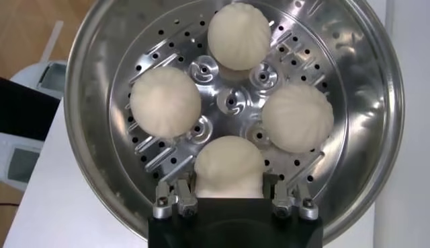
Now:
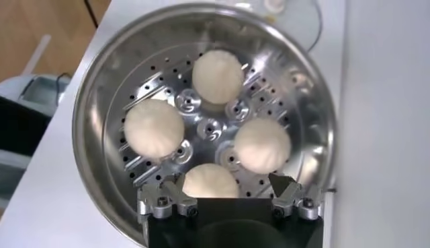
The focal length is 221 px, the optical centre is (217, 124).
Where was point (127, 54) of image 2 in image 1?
[127, 14]
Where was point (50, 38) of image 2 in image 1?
[63, 24]
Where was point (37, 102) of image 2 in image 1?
[55, 89]
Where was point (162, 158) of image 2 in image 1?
[176, 137]
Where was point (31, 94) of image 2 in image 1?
[49, 81]
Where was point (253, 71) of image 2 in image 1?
[281, 29]
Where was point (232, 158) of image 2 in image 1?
[260, 135]
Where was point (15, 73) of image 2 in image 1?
[33, 62]
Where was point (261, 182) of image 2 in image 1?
[297, 163]
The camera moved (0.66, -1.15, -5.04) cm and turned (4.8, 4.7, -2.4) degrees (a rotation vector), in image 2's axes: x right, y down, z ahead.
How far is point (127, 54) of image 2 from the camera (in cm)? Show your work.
Match in image 1: (127, 14)
Lens distortion: small
With the camera's turn undone = (127, 14) rotated by (-4.8, -4.7, 2.4) degrees = (113, 29)
Disparity in y = 29 - 54 = -25 px
Pixels from centre = 29 - 124 = -95 px
Depth = (focal length * move down - pixels from centre * move ahead) / disparity = (221 * (-1.15) - (-95) * (-5.04)) / (-25) = (-254.15 - 478.8) / (-25) = -732.95 / (-25) = 29.3 cm
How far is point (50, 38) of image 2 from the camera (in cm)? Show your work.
Match in image 1: (63, 24)
Lens distortion: small
With the camera's turn undone = (63, 24) rotated by (-4.8, -4.7, 2.4) degrees = (45, 33)
Disparity in x = 45 - 50 = -5 px, too small to triangulate
Estimated depth ≈ 128.9 cm
